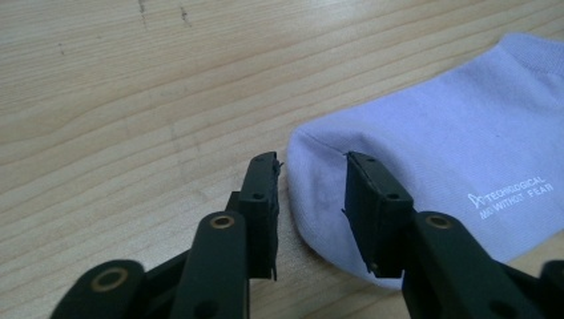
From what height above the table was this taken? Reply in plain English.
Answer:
The camera is at 5in.
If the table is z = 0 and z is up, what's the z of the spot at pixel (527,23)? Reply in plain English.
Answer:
Its height is 0in.
